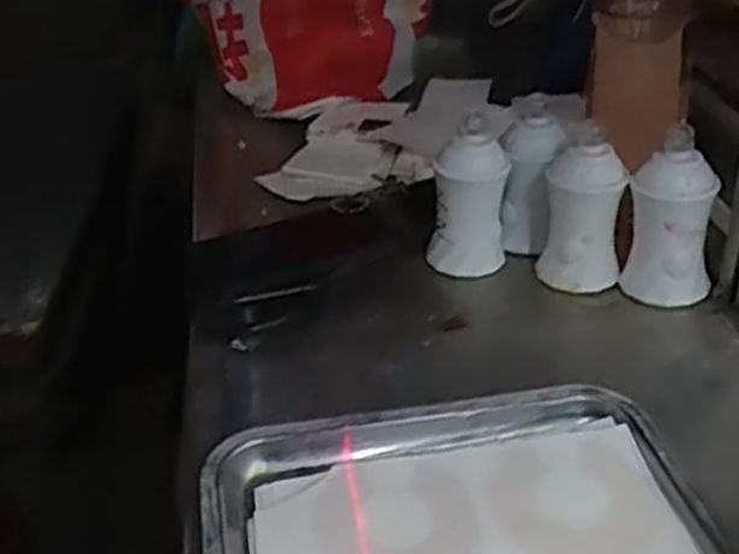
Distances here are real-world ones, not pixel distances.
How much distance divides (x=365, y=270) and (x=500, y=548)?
283 millimetres

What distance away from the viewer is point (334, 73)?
0.977 m

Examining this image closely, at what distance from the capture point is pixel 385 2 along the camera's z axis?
3.166 ft

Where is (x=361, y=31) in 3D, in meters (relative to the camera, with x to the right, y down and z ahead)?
(-0.009, -0.260, 0.948)

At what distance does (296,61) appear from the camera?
0.922 meters

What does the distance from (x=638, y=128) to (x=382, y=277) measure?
0.225 m

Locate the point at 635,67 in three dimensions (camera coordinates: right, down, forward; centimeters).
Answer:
(19.7, -15.6, 68.1)

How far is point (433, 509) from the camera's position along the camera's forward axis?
1.586 ft

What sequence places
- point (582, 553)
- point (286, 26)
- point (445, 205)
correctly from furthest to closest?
point (286, 26)
point (445, 205)
point (582, 553)

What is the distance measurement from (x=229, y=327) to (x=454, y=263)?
0.597ft

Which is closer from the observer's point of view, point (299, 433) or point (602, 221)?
point (299, 433)

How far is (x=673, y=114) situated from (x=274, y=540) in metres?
0.448

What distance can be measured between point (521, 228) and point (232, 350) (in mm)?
259

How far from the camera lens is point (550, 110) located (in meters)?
0.682

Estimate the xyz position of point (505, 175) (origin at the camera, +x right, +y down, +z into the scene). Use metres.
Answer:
(0.102, -0.076, 0.681)

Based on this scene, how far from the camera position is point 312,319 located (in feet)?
2.116

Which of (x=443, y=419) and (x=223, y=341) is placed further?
(x=223, y=341)

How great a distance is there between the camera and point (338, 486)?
0.500 metres

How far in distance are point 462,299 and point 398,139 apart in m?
0.270

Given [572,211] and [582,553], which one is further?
[572,211]

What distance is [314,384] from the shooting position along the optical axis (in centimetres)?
59.0

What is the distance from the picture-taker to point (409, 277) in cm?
69.0

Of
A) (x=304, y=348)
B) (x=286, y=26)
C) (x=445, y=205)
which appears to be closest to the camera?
(x=304, y=348)
